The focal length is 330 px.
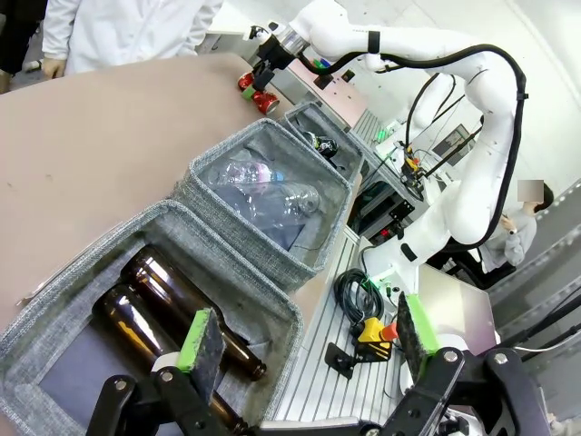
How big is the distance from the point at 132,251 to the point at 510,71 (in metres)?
0.749

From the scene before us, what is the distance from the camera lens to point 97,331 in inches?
11.10

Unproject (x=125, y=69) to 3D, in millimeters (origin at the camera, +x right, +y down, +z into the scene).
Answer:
(-336, -312, 560)

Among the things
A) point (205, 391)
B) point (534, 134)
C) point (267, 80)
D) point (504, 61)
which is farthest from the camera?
point (534, 134)

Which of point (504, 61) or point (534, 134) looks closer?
point (504, 61)

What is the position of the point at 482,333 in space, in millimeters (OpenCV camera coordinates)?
(702, 405, 1020)

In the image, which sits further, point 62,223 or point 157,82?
point 157,82

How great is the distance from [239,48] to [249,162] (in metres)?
2.375

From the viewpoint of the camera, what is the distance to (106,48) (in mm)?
614

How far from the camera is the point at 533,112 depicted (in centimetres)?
248.2

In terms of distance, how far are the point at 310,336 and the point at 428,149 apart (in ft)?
7.493

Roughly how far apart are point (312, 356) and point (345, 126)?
149.9 centimetres

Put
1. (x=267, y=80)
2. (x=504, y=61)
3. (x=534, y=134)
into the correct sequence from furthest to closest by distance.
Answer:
(x=534, y=134) > (x=267, y=80) > (x=504, y=61)

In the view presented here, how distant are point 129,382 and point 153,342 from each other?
21.2 centimetres

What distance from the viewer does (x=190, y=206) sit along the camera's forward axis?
40.1cm

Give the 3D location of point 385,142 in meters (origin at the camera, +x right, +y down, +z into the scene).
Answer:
(0.598, -0.514, 1.990)

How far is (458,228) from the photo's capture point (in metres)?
0.738

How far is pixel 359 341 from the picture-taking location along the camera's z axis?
2.386 feet

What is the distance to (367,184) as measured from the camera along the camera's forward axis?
2.046 m

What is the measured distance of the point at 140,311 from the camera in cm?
28.1

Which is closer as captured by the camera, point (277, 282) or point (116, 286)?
point (116, 286)

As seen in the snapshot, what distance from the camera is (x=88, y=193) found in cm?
36.8

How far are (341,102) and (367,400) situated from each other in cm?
183.6
